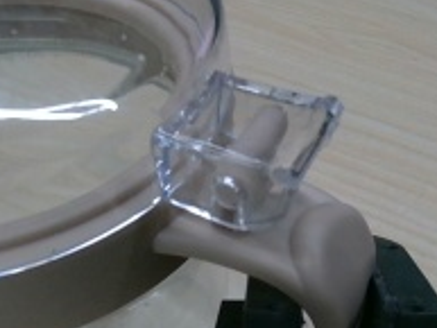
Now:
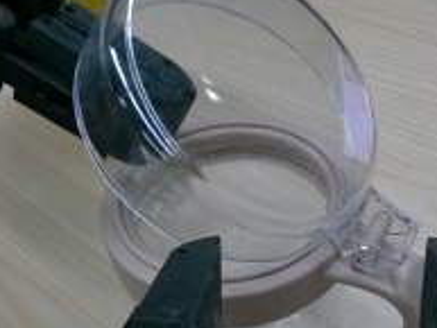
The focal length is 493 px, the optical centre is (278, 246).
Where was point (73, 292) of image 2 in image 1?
out of view
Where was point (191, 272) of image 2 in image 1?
on the gripper
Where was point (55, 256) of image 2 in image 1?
out of view
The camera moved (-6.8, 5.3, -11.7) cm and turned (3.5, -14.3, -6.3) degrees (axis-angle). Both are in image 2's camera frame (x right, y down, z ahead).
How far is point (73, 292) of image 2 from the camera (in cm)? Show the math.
In image 1: out of view, so can't triangulate
Depth ~ 24.4 cm
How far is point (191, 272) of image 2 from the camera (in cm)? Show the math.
In image 1: it moves with the camera, so can't triangulate
Depth ~ 8.3 cm
